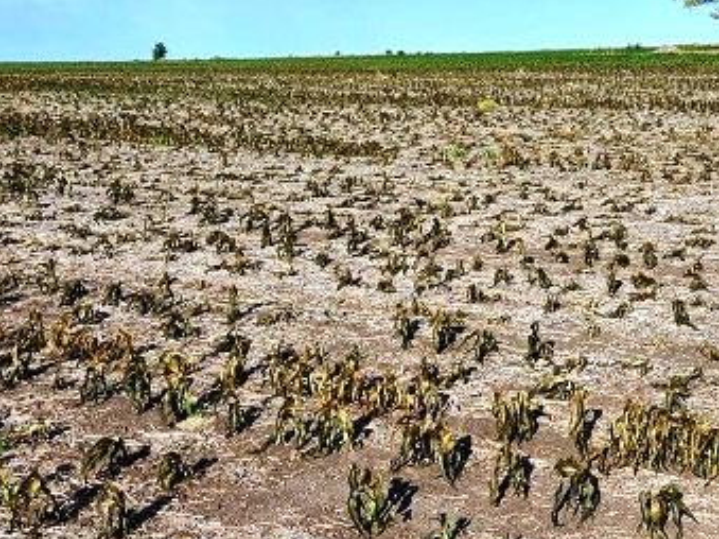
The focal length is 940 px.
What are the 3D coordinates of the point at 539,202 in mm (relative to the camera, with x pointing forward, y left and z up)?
(12802, -2489, 921)

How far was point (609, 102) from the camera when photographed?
28.5 metres

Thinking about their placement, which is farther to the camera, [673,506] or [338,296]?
[338,296]

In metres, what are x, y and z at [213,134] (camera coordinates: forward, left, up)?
(22.44, 3.43, 3.18)

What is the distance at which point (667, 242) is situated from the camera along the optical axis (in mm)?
10036

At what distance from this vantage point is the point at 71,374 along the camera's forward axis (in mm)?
6683

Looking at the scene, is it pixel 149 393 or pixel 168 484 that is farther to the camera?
pixel 149 393

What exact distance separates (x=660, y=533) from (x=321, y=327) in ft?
12.4

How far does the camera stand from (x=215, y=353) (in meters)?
7.03

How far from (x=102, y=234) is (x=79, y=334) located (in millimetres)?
4128

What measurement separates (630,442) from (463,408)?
1.17 meters

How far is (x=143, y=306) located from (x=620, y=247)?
4926 millimetres

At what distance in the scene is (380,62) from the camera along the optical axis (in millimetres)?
71532

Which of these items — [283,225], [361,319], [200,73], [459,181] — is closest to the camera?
[361,319]

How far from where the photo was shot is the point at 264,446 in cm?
548

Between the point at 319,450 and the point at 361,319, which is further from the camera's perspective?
the point at 361,319

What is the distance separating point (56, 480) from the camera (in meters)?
5.13

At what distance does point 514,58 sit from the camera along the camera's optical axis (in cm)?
7446

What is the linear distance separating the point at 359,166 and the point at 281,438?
38.4ft

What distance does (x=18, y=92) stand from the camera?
3984cm

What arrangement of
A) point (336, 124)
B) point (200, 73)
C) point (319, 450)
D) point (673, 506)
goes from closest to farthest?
point (673, 506) < point (319, 450) < point (336, 124) < point (200, 73)

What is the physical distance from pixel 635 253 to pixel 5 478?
6715mm

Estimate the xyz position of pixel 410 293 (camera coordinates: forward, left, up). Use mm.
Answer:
(8395, -459, -216)
